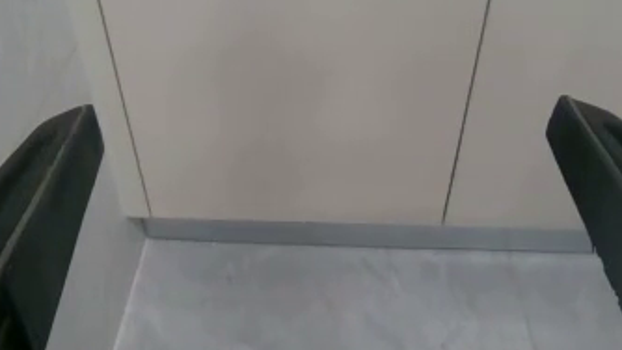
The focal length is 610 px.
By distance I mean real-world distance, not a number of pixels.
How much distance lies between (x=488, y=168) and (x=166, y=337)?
0.47 metres

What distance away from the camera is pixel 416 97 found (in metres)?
0.68

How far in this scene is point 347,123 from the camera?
0.70 m

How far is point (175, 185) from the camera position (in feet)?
2.53

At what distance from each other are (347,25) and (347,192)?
0.24 metres

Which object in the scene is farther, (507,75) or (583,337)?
(583,337)

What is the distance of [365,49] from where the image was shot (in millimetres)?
637

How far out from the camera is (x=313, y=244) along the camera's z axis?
927mm

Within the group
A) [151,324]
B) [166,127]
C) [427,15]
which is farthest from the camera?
[151,324]

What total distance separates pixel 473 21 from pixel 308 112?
0.20 m

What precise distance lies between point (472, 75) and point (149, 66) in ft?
1.15

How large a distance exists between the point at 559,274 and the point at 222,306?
49.0 cm

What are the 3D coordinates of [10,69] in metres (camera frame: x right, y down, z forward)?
(-0.264, -0.092, 0.514)

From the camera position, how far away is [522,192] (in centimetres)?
78.4

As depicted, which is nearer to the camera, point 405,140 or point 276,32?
point 276,32

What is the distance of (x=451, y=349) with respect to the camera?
0.82 meters

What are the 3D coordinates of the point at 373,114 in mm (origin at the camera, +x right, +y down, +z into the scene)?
(69, -70, 696)

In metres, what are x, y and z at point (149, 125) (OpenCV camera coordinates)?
(-0.191, -0.059, 0.704)

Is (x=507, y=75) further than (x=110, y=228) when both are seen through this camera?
No

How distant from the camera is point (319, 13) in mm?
607

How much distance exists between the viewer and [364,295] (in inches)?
34.32

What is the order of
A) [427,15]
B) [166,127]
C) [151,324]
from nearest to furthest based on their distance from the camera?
[427,15] → [166,127] → [151,324]

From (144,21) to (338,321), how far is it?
0.47 m
